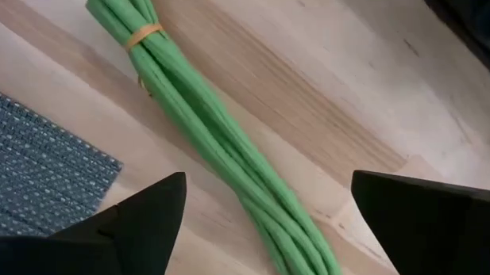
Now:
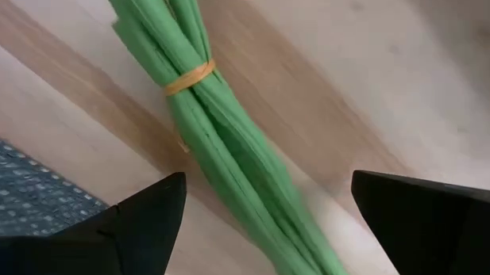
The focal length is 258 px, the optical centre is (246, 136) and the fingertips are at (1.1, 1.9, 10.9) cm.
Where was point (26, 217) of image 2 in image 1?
[45, 165]
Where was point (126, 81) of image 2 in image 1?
[107, 52]
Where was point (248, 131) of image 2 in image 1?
[188, 73]
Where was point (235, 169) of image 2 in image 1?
[182, 103]
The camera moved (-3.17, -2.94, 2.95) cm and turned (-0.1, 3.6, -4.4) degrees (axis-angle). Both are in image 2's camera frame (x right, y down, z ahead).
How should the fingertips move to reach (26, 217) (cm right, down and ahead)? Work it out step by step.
In image 1: (45, 165)
Lens distortion: small
Corrected for the turn = (45, 165) rotated by (0.1, -3.6, 4.4) degrees = (16, 149)
Shift in y = 149 − 217 = -68 px
Pixels from centre = 149 − 136 = 13 px
Depth = (focal length × move down − pixels from centre × move ahead) ÷ shift = (258 × (-2.94) − 13 × 2.95) ÷ (-68) = (-758.52 − 38.35) ÷ (-68) = -796.87 ÷ (-68) = 11.7 cm
Right of the camera ≈ -10.1 cm
Down from the camera ≈ 3.8 cm
Offset = (right, down, depth) − fingertips = (-10.1, 3.8, 11.7) − (1.1, 1.9, 10.9) = (-11.2, 1.9, 0.8) cm
If I closed now, would that point be between the fingertips? no
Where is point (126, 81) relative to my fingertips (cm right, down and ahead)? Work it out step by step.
In image 1: (107, 52)
Lens distortion: small
Corrected for the turn = (107, 52) rotated by (0.1, -3.6, 4.4) degrees = (92, 37)
Shift in y = 37 − 81 = -44 px
Pixels from centre = 37 − 136 = -99 px
Depth = (focal length × move down − pixels from centre × move ahead) ÷ shift = (258 × (-2.94) − (-99) × 2.95) ÷ (-44) = (-758.52 − (-292.05)) ÷ (-44) = -466.47 ÷ (-44) = 10.6 cm
Right of the camera = (x − centre x) × depth ÷ focal length = (126 − 246) × 10.6 ÷ 258 = -4.9 cm
Down from the camera = (y − centre y) × depth ÷ focal length = (81 − 136) × 10.6 ÷ 258 = -2.3 cm
Offset = (right, down, depth) − fingertips = (-4.9, -2.3, 10.6) − (1.1, 1.9, 10.9) = (-6.0, -4.2, -0.3) cm
If I closed now, would that point be between the fingertips? no
